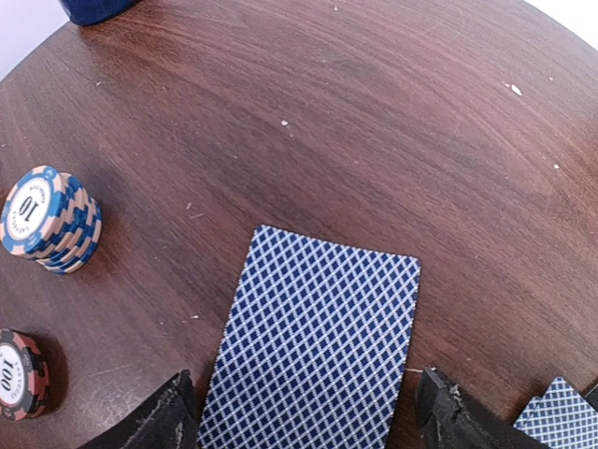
Is it the case that the point at (304, 332) lies farther from the camera than the point at (256, 79)? Answer yes or no.
No.

Is it the case that the point at (571, 204) lies farther from the camera than the point at (74, 118)? Answer yes or no.
No.

Is it the case that the point at (292, 291) lies farther from the camera than the point at (93, 178)? Answer yes or no.
No.

